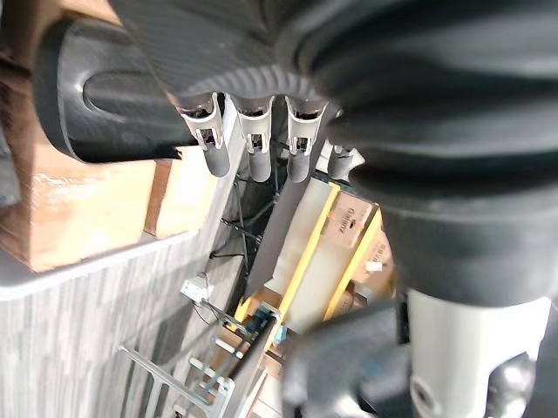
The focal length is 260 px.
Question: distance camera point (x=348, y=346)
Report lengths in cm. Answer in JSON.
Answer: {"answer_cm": 15.7}

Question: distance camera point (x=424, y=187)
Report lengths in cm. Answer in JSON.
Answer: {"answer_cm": 5.3}

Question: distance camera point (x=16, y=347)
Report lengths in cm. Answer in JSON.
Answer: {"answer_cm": 92.1}

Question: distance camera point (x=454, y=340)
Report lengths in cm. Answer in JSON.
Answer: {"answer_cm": 6.2}

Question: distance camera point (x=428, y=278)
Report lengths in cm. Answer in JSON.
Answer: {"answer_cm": 6.1}

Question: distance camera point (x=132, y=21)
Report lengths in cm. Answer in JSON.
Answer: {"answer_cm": 6.3}

